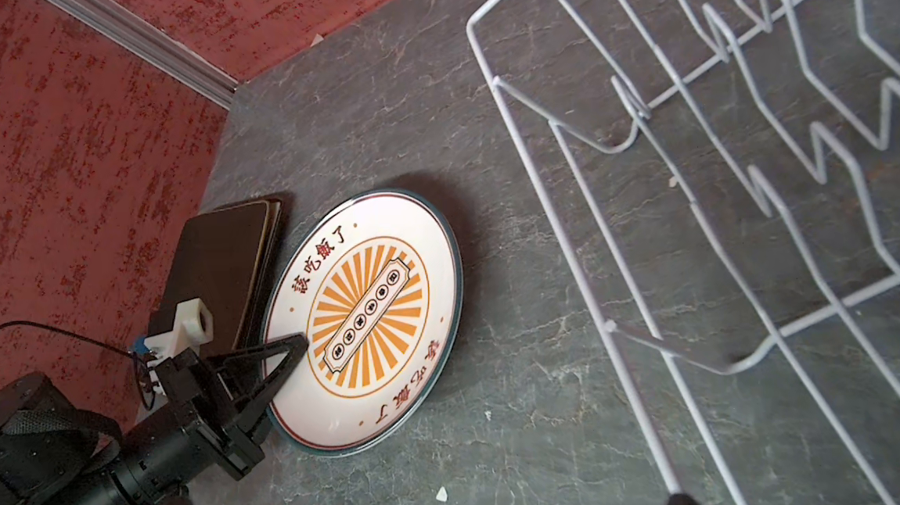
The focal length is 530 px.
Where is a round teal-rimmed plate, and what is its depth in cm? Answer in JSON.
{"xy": [369, 287], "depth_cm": 44.0}
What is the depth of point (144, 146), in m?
0.786
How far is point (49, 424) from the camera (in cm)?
34.2
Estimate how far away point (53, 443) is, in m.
0.344
